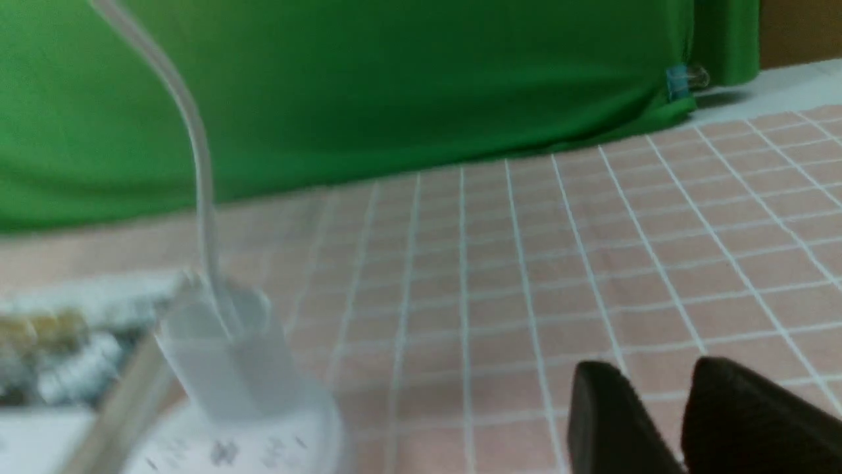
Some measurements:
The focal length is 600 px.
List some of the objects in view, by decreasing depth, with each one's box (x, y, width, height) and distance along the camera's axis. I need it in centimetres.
1. green cloth: [0, 0, 695, 232], 66.7 cm
2. white power strip: [0, 408, 96, 66], 37.9 cm
3. white power adapter: [90, 0, 265, 474], 35.4 cm

